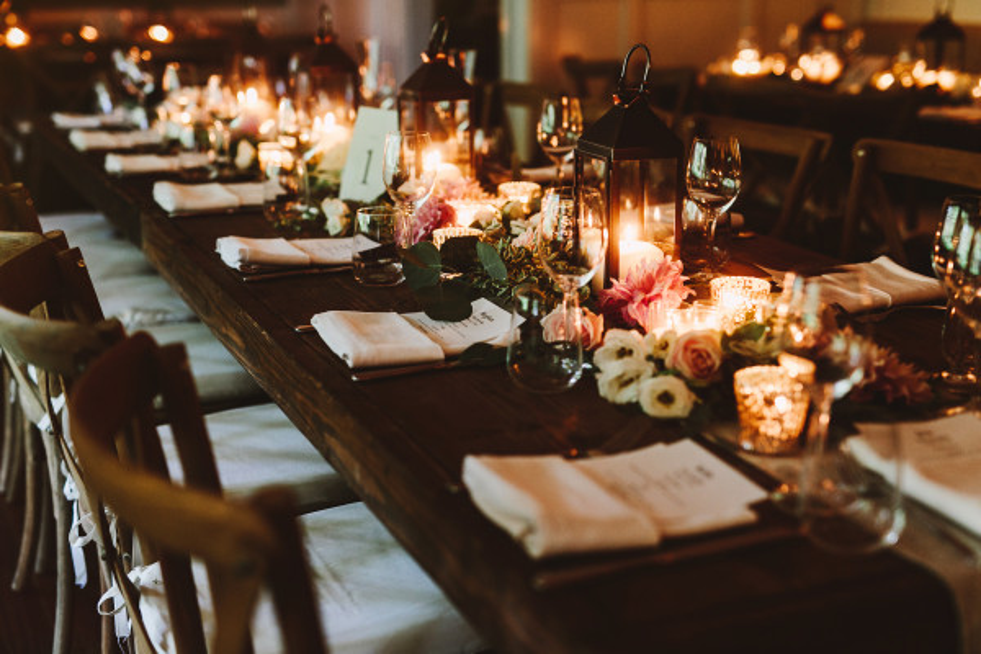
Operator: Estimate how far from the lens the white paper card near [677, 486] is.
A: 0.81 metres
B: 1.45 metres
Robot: B
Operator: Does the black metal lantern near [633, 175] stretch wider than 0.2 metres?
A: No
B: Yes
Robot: A
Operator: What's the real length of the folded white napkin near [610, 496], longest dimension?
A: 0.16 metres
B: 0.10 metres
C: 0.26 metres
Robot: C
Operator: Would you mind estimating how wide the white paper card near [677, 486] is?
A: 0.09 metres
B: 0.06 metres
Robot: A
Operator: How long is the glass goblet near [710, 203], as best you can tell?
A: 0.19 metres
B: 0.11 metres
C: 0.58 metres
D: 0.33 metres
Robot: A
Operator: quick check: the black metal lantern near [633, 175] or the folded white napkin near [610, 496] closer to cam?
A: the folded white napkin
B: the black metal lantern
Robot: A
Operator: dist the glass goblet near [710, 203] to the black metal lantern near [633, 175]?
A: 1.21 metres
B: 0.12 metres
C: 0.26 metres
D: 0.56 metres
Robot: B
